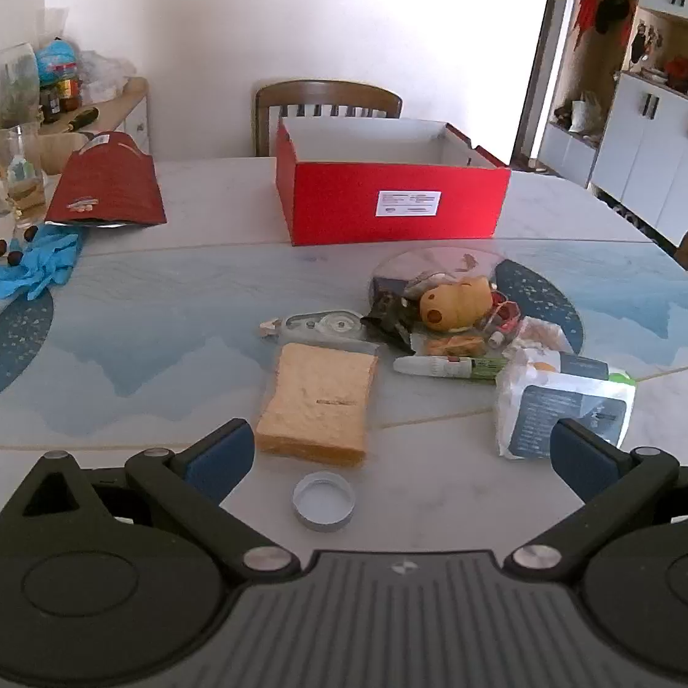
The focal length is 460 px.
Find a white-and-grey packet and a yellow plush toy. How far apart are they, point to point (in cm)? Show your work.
White-and-grey packet: pixel (569, 404), depth ≈ 33.3 cm
Yellow plush toy: pixel (457, 302), depth ≈ 43.2 cm
Difference across the image ≈ 11.1 cm
Depth difference = 43.2 - 33.3 = 9.9 cm
Distance = sqrt(difference across the image^2 + depth difference^2) = sqrt(11.1^2 + 9.9^2) = 14.9 cm
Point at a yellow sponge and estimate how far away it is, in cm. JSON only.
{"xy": [319, 396], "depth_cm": 33.7}
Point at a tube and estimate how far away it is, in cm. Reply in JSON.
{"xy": [446, 367], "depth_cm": 39.8}
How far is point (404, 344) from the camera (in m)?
0.416
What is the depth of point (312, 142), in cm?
66.6
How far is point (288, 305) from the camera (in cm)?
45.8
